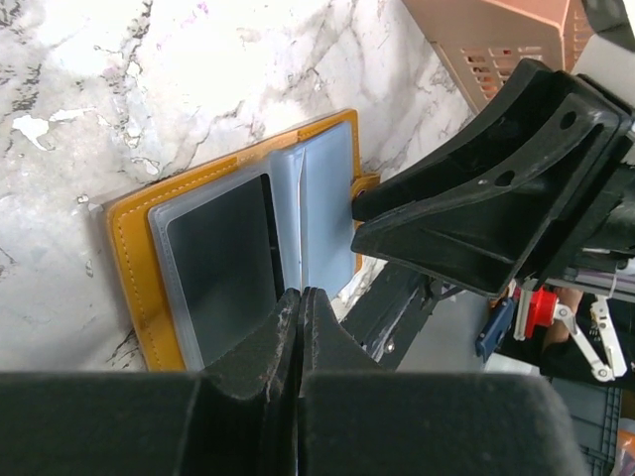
<question>How far away from the viewer does point 67,96 sit, in centimeters? No need to be exact.</question>
<answer>12 cm</answer>
<question>Which of the two, point 190,421 or point 337,238, is further from the camera?</question>
<answer>Point 337,238</answer>
<question>Please determine whether point 152,303 is closer to the camera than point 240,279. (yes/no)</question>
<answer>Yes</answer>
<question>How far into the scene is point 435,182, counting from the camera, in centimeters? No need to be exact.</question>
<answer>23 cm</answer>
